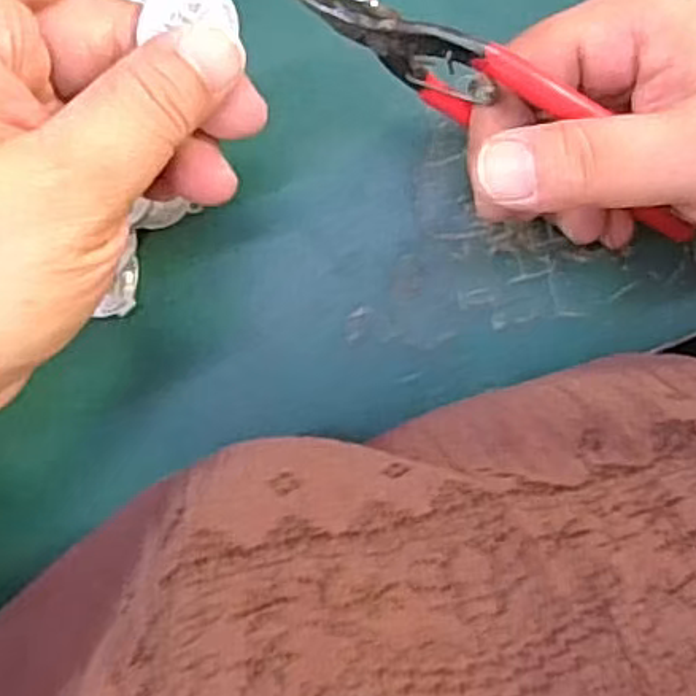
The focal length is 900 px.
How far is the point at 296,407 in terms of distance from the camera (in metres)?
0.287

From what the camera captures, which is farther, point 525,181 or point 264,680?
point 525,181

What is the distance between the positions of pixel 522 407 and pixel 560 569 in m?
0.072

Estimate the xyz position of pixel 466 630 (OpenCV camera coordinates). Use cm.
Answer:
(2.4, 5.5, 18.6)

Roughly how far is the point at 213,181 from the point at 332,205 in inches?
2.63

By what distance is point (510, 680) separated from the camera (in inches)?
6.89

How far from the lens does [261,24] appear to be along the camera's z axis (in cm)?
27.9

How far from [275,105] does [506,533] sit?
0.502 feet

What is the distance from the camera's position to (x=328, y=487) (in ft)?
0.736

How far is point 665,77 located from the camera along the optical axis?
207mm

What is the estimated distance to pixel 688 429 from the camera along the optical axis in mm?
213

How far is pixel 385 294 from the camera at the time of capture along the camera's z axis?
0.926 feet

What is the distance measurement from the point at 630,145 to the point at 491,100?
45 millimetres

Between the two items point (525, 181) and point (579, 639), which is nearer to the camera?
point (579, 639)

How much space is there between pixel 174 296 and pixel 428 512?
0.376 ft

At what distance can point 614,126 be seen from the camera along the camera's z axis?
0.198m

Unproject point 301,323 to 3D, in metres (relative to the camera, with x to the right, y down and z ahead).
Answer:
(-0.013, -0.009, 0.284)

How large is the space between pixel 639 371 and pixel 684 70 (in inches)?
3.56

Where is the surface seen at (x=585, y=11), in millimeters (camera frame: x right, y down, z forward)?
(60, -86, 216)

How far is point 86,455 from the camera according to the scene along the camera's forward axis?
11.41 inches
